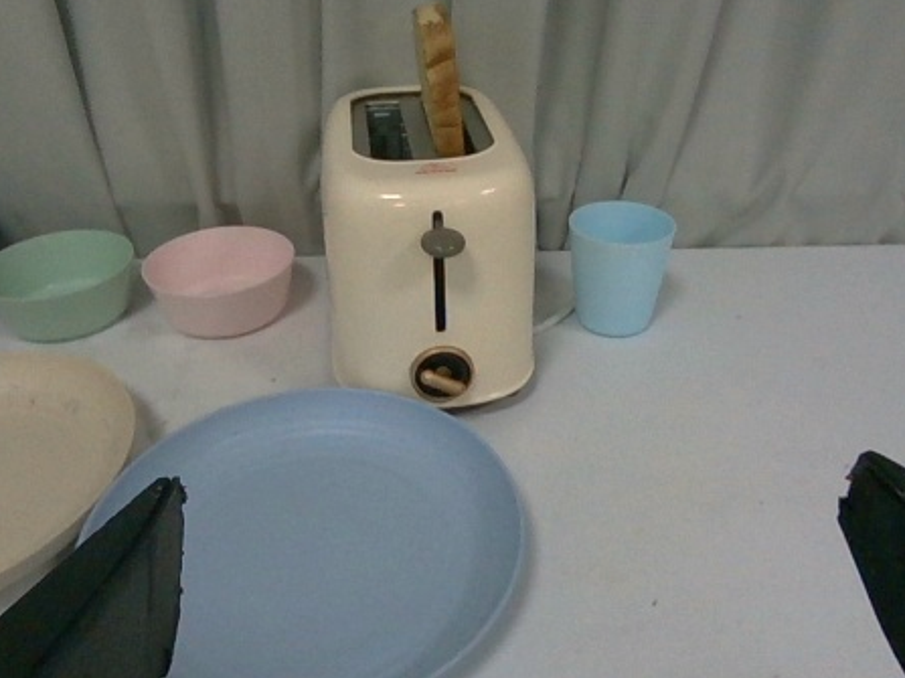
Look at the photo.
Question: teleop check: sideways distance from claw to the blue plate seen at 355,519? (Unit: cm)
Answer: left: 4.2 cm

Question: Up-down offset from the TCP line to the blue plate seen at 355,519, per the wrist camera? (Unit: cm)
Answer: down: 25.7 cm

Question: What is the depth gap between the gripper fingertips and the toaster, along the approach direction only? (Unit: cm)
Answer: 33.3 cm

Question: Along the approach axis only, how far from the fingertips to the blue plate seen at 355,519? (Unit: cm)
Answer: 24.9 cm

